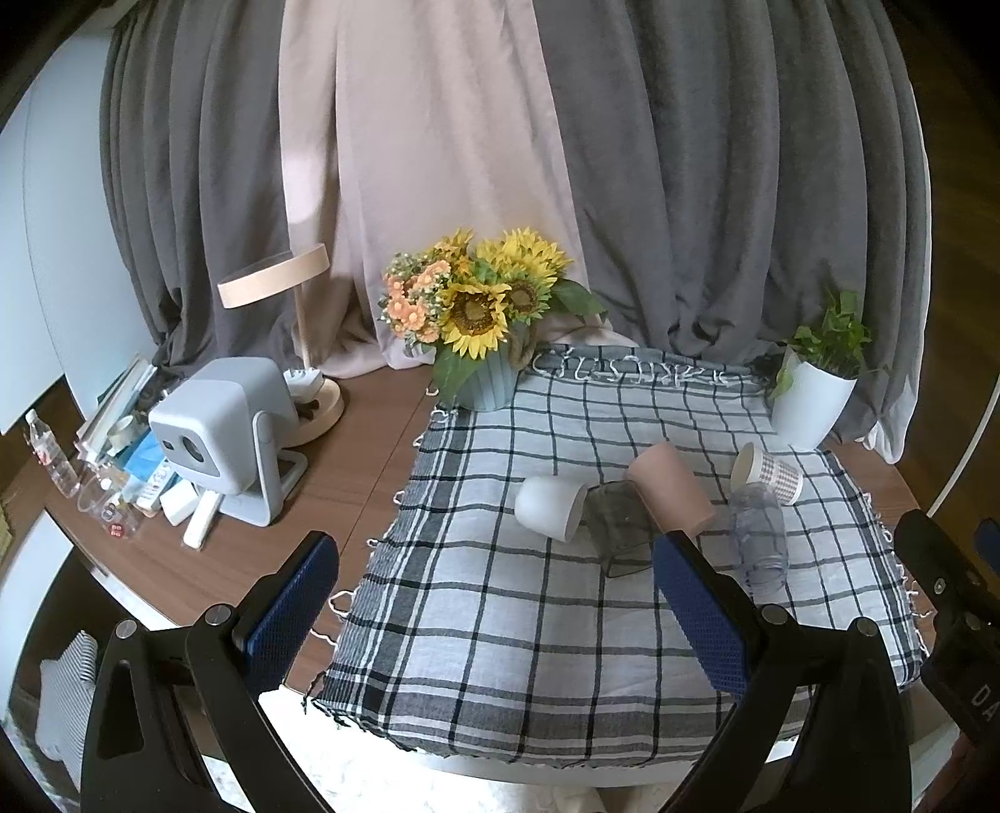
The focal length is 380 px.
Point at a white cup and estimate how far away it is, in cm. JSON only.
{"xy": [547, 503], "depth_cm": 39.0}
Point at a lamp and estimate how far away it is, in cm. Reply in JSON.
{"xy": [282, 272], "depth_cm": 42.0}
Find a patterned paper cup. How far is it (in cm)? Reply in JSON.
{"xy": [755, 464], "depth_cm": 40.4}
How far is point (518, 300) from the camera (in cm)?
45.3
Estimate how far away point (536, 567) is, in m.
0.391
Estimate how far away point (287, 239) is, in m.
0.629
